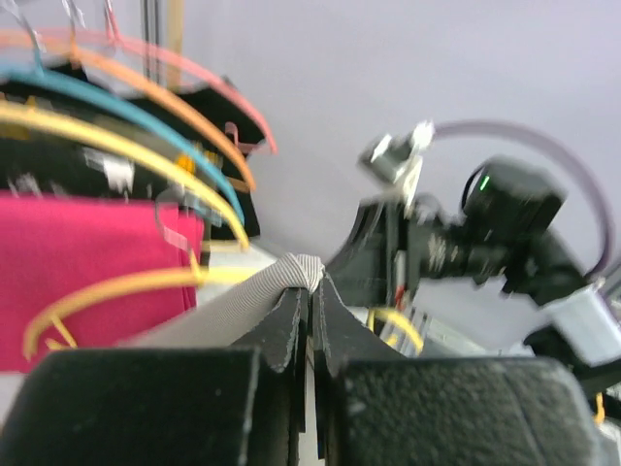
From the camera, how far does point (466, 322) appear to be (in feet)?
2.807

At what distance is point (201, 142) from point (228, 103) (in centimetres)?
9.0

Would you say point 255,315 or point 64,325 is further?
point 64,325

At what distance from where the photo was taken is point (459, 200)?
27.58 inches

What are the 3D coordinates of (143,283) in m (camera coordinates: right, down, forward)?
(-0.172, 0.049, 0.376)

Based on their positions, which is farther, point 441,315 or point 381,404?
point 441,315

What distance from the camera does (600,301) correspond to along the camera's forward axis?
15.41 inches

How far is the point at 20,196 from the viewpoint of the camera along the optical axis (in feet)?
1.101

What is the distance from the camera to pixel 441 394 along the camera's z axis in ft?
0.105

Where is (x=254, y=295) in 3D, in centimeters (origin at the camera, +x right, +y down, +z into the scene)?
(-2.2, 2.2, 13.6)

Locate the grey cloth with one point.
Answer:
(224, 306)

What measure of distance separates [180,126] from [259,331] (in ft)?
1.378

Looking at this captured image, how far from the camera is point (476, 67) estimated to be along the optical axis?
0.576m

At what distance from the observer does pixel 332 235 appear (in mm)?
870

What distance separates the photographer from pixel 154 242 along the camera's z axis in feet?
1.169

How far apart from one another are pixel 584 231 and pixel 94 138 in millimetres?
718

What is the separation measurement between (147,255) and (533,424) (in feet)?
1.240

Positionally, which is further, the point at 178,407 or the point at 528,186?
the point at 528,186
